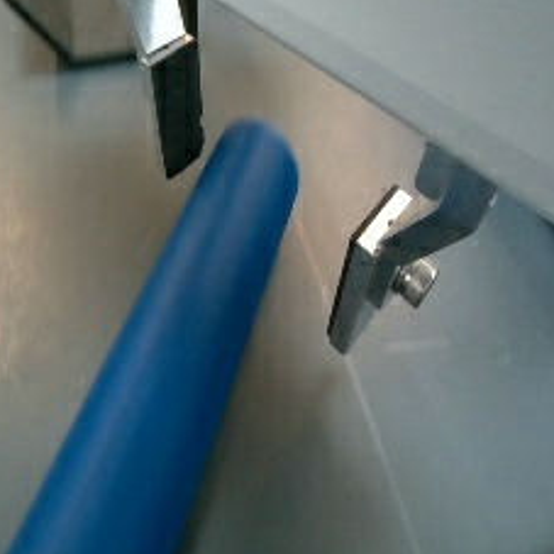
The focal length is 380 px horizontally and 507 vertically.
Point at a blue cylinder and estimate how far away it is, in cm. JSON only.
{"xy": [103, 530], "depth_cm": 9.2}
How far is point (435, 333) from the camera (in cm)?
16.5
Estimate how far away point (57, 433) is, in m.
0.138
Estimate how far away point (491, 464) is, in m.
0.141
